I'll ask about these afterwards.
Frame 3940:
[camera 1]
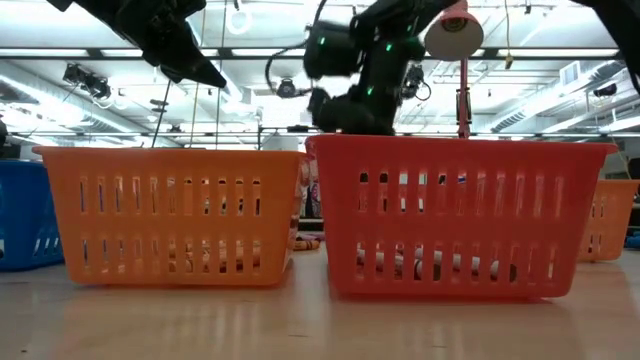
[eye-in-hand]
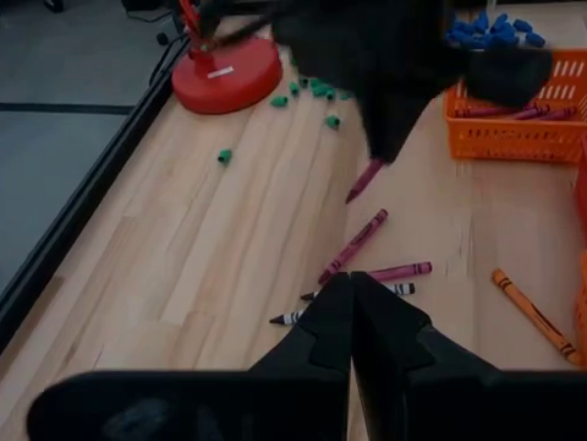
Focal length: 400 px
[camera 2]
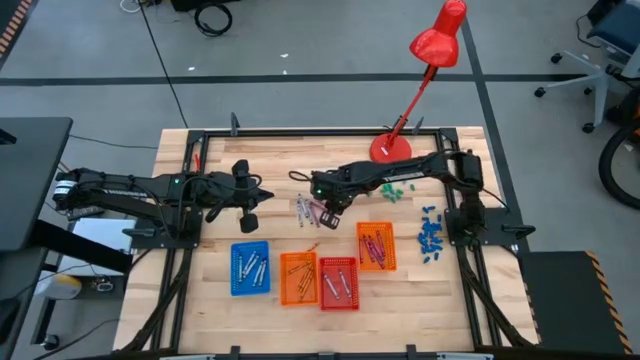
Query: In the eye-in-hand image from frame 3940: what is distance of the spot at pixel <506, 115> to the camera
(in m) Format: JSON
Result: {"value_m": 0.397}
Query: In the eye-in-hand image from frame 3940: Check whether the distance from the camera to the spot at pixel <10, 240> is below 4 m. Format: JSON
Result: {"value": true}
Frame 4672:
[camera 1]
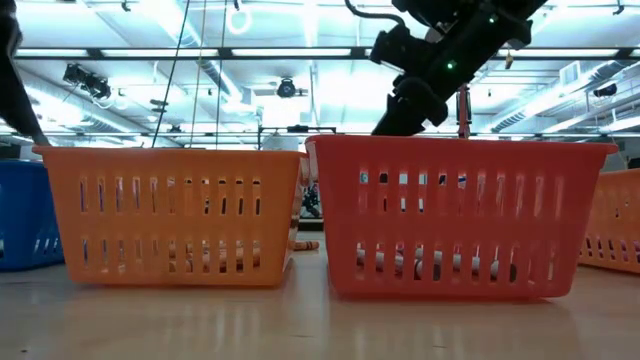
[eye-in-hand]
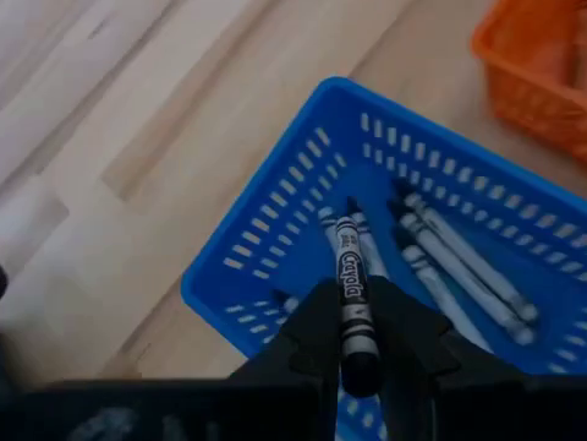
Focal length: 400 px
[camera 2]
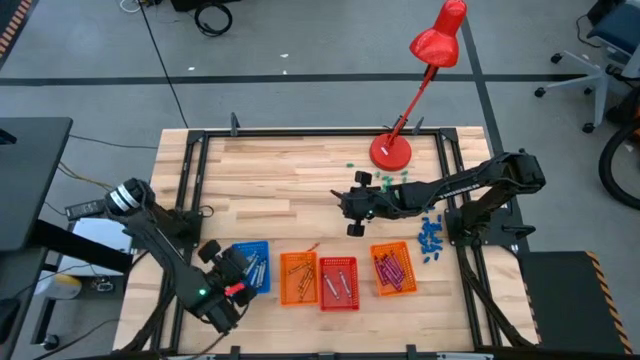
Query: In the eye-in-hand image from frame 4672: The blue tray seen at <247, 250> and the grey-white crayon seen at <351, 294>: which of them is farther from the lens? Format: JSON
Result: {"value": "blue tray"}
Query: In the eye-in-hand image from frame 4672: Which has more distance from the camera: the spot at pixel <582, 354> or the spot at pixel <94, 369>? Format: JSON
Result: {"value": "spot at pixel <94, 369>"}
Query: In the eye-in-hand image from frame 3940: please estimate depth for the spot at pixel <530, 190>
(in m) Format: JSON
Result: {"value_m": 0.348}
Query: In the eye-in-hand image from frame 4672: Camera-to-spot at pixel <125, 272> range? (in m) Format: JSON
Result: {"value_m": 0.245}
